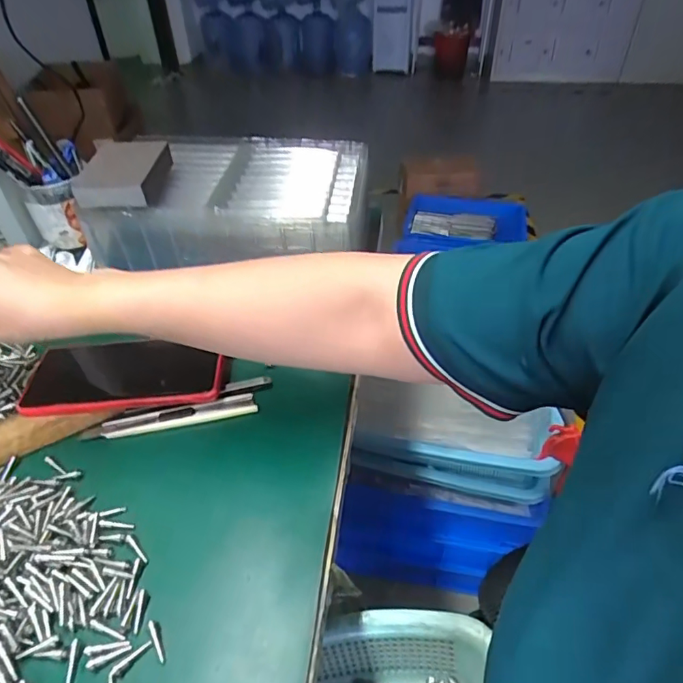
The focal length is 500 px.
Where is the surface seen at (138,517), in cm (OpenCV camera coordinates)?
(-14.5, 12.5, 35.9)

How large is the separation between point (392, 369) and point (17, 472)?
0.985ft

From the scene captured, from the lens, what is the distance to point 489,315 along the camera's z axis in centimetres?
26.5

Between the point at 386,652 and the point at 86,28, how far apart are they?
2281 mm

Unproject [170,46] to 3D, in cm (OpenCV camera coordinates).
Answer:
(-78.8, -135.4, 231.7)

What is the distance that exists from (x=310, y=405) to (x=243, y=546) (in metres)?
0.123

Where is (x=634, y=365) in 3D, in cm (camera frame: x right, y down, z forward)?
(12.3, 1.0, 21.1)

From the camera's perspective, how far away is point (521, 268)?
258 millimetres

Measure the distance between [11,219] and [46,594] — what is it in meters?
0.436

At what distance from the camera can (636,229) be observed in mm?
226

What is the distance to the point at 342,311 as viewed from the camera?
325mm

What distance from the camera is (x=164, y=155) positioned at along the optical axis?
0.514m

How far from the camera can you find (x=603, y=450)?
226 mm

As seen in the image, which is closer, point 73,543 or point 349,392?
point 73,543

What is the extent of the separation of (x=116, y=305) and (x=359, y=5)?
179.7cm

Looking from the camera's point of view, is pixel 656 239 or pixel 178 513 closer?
pixel 656 239

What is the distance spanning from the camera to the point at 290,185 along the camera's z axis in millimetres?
554

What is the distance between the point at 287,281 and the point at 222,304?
4.6 cm

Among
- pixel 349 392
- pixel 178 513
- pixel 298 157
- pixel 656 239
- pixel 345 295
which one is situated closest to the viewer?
pixel 656 239

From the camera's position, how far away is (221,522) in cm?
35.9

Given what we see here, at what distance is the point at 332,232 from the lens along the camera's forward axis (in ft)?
1.554

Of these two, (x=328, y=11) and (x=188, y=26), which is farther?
(x=188, y=26)

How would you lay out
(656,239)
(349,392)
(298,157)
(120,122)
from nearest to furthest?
(656,239) → (349,392) → (298,157) → (120,122)
